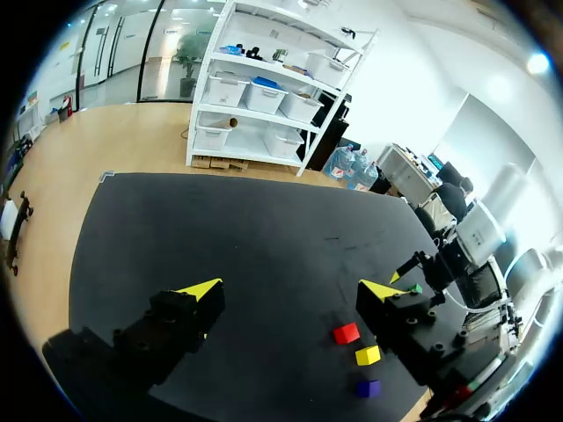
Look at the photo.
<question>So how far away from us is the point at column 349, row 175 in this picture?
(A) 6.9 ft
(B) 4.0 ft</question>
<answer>A</answer>
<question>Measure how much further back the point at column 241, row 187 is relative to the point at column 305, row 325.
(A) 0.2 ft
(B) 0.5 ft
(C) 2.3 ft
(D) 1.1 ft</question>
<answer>B</answer>
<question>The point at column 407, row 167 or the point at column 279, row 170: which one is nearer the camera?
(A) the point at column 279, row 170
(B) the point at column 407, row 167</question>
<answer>A</answer>
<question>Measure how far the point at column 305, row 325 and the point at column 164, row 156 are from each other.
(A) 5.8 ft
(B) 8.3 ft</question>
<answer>A</answer>
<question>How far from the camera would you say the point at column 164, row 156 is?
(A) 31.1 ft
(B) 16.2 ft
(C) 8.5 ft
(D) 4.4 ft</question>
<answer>D</answer>
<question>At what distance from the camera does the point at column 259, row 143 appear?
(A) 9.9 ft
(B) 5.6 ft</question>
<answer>B</answer>
